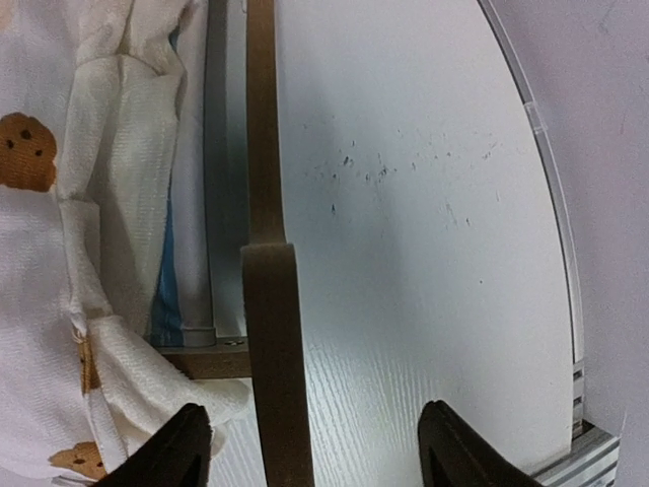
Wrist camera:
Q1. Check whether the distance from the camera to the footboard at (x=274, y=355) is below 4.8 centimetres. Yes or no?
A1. no

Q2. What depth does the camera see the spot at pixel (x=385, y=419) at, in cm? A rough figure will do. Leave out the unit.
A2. 22

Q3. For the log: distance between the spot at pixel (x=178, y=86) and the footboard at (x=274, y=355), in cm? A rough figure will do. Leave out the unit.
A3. 19

